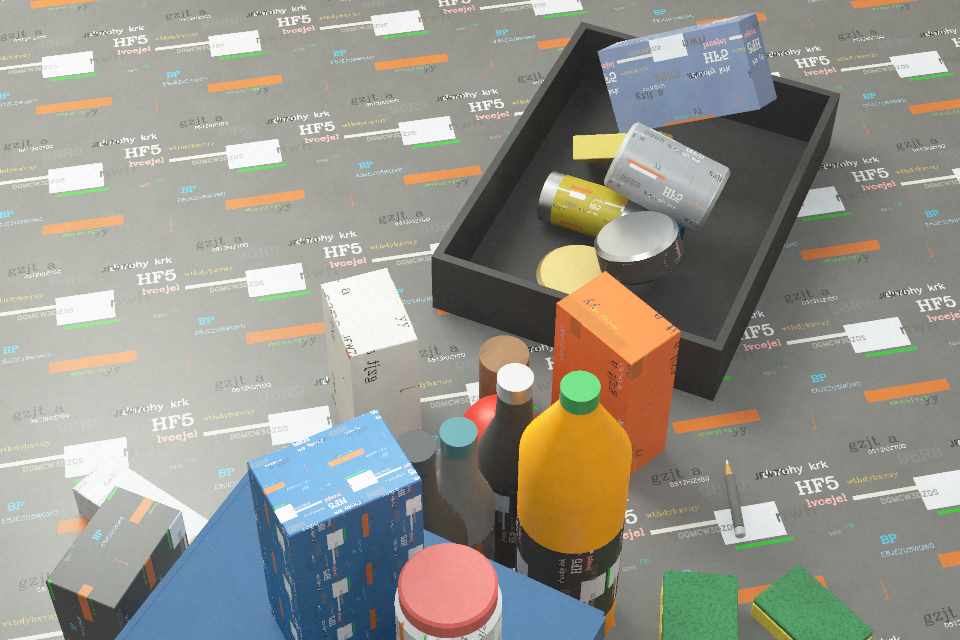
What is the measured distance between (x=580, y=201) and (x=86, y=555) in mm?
674

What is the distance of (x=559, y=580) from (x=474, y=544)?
3.05 inches

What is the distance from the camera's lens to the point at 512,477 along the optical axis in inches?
57.13

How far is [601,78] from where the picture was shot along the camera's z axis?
6.509 ft

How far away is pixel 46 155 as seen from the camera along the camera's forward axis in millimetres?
1909

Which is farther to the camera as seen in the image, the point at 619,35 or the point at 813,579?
the point at 619,35

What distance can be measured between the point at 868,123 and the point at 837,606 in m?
0.663

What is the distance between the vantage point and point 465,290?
172.0 cm

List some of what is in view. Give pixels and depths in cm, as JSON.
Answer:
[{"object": "jar", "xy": [448, 596], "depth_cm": 103.1}]

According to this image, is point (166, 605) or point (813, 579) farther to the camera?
point (813, 579)

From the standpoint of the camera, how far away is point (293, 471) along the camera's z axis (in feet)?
3.445

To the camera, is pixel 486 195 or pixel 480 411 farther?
pixel 486 195

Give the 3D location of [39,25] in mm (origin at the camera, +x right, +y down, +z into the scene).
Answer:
(-523, -350, 2059)

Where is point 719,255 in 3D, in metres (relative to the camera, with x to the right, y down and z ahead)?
(0.250, -0.067, 1.807)

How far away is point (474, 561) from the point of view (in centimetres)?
104.8

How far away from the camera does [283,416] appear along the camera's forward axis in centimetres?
166.7

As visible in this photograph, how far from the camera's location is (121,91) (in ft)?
6.497

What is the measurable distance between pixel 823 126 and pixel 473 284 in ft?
1.396
